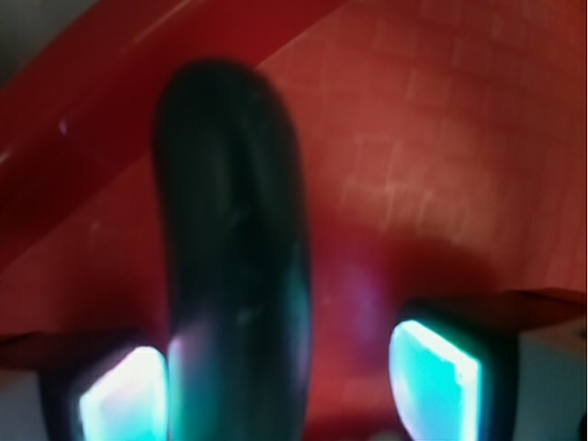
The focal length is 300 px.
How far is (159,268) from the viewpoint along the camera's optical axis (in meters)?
0.064

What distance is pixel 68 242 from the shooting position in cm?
6.2

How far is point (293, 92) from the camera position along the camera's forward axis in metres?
0.058

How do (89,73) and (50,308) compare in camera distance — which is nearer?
(89,73)

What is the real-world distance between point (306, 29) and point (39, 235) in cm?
6.9

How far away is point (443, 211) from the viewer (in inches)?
2.54

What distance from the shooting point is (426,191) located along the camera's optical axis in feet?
0.208

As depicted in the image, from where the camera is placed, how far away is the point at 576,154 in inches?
2.50

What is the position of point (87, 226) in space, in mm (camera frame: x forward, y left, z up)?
(62, 40, 0)

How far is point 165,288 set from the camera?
0.064m

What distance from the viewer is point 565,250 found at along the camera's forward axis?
0.068m

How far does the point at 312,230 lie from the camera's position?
0.063 metres

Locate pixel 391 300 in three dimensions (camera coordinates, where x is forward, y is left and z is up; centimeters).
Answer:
(6.7, -2.5, -1.7)

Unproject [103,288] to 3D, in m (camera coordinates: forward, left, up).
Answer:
(0.065, 0.039, -0.014)

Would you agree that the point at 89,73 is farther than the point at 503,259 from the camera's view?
No

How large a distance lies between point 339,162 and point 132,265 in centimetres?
4.8

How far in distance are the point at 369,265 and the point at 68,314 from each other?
0.068m

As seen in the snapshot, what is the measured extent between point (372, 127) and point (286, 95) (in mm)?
18

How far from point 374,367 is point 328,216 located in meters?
0.038
